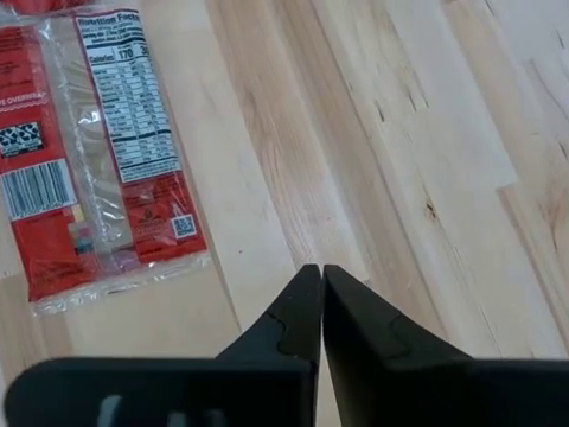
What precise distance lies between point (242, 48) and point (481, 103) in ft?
0.622

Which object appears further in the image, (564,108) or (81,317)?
(564,108)

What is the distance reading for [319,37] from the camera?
289mm

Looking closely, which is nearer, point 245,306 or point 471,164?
point 245,306

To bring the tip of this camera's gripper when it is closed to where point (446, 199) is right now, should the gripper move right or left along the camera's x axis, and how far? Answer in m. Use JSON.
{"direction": "right", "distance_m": 0.107}

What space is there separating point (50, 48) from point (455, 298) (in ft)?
1.036

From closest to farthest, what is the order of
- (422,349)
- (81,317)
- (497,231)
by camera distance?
(422,349)
(81,317)
(497,231)

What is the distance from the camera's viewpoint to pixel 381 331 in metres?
0.067

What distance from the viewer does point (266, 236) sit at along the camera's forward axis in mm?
248

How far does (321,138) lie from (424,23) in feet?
0.460

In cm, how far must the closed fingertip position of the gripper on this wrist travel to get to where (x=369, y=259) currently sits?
15.5

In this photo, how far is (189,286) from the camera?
0.230 meters

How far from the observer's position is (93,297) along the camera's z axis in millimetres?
220

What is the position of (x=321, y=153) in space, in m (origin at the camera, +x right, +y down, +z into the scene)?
(0.026, -0.042, 0.270)

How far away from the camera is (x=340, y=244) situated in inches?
10.08

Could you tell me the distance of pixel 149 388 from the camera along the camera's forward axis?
34 mm

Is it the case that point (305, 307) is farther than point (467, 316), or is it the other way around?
point (467, 316)

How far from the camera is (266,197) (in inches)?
10.00

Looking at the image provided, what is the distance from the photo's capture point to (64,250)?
0.221 m

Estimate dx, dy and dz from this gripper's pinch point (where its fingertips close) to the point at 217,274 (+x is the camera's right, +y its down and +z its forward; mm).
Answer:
(-52, 18, 127)

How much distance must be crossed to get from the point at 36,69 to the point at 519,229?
0.346 meters

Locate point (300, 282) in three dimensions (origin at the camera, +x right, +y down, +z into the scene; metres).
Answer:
(0.004, 0.017, 0.092)

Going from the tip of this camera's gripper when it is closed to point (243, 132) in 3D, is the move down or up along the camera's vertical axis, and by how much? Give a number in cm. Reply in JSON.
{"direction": "up", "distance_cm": 7.4}

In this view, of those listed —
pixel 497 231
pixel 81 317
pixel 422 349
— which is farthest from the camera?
pixel 497 231

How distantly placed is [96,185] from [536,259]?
30.4cm

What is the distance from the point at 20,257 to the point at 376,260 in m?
0.215

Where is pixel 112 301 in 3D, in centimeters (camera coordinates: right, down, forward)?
(-9.9, 5.1, 22.0)
